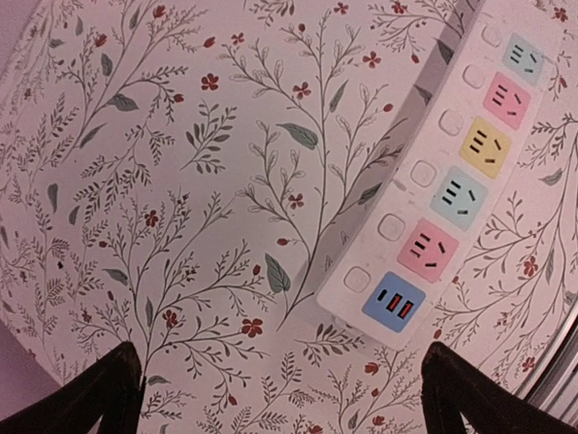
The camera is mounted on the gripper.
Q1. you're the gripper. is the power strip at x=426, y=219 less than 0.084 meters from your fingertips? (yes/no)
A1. No.

